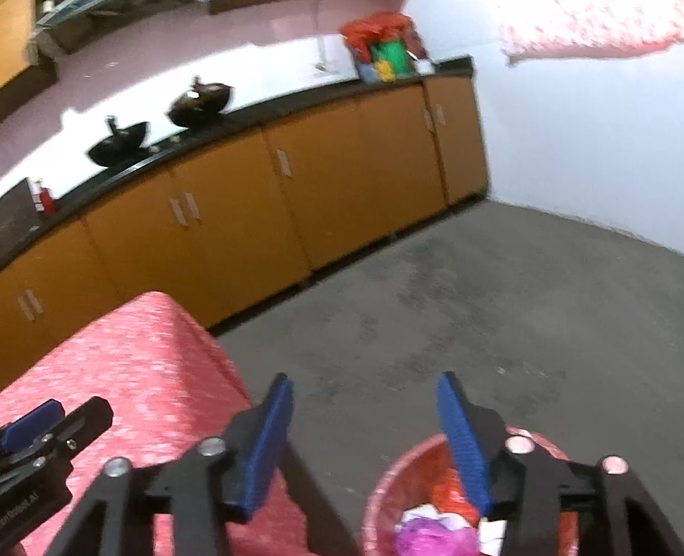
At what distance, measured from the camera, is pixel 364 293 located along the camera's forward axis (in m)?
1.31

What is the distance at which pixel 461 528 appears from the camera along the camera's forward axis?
12.37 inches

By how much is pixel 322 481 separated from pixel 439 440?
0.40 m

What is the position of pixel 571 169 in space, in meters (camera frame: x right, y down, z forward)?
(1.045, -0.523, 1.255)

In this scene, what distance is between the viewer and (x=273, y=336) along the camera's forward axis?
1.23 m

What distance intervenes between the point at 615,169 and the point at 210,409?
1.60m

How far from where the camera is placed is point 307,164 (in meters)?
1.28

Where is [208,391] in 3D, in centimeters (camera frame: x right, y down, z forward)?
(-18.8, 15.3, 42.5)

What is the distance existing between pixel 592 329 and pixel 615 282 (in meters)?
0.29

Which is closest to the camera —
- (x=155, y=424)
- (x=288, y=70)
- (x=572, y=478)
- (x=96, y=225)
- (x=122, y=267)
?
(x=572, y=478)

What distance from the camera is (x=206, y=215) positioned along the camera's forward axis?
3.811 feet

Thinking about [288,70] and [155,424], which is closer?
[155,424]

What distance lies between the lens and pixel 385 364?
0.95 m

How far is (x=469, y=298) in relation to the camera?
3.604 feet

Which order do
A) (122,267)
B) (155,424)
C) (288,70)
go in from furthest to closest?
(288,70)
(122,267)
(155,424)

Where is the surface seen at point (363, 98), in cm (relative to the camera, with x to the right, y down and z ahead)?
(7.8, -76.1, 129.1)

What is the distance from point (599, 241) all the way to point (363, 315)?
106.8 centimetres

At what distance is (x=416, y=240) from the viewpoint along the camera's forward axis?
1584mm

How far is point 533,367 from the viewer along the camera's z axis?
761 millimetres

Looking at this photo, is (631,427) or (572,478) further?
(631,427)

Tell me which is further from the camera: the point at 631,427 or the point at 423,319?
the point at 423,319

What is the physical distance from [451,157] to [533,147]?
1.423ft

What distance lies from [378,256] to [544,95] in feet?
3.67
